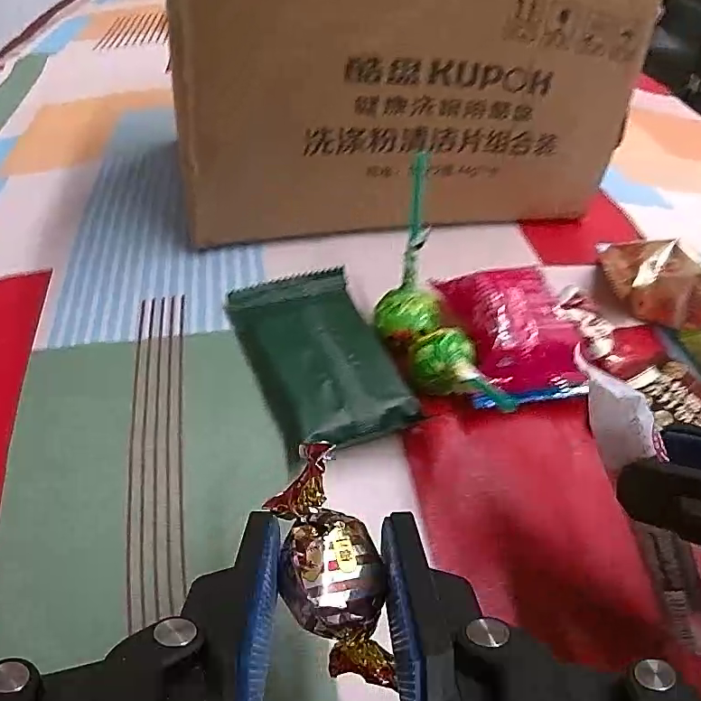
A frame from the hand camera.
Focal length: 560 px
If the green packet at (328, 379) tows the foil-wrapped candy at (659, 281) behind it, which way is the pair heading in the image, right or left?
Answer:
Left.
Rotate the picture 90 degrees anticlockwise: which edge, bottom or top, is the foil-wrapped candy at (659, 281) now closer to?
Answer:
Top.
